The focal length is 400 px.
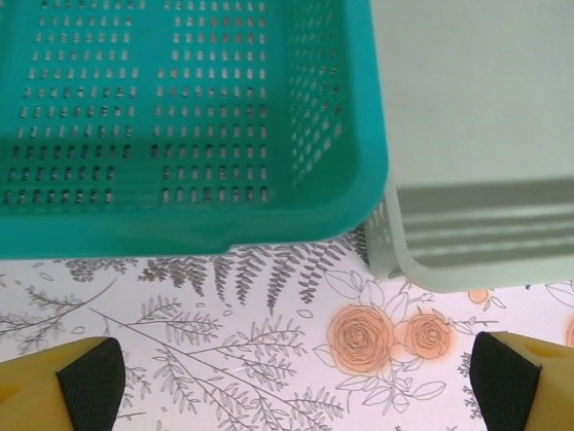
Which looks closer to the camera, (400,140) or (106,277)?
(106,277)

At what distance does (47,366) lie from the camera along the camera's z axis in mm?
76

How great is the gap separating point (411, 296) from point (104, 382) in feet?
0.655

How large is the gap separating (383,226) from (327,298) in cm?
7.4

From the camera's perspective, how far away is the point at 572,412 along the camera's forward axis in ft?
0.204

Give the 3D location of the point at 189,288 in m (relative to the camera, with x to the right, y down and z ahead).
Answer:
(-0.059, 0.044, 0.244)

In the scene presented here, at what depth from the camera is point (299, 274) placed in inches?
9.82

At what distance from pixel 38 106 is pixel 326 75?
0.663 feet

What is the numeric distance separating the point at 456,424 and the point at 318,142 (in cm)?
17.8

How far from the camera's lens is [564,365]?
0.236ft

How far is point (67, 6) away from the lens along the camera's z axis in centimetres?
29.5

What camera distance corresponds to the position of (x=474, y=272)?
169 mm

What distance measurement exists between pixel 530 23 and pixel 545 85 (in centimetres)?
5.7

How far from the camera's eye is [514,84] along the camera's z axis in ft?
0.957

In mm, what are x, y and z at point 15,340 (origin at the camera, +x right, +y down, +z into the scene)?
(-157, 73, 232)

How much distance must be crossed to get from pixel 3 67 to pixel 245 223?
0.243 m

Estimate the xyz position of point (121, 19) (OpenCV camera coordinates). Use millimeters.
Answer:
(-123, -146, 293)

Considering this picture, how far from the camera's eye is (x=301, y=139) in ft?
0.775

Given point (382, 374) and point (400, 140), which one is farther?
point (400, 140)

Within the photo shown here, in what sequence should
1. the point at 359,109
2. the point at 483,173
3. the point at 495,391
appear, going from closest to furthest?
the point at 495,391 < the point at 359,109 < the point at 483,173

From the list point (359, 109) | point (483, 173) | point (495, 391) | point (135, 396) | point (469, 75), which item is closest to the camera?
point (495, 391)

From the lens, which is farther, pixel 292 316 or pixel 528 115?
pixel 528 115

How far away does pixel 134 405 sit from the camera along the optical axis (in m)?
0.225
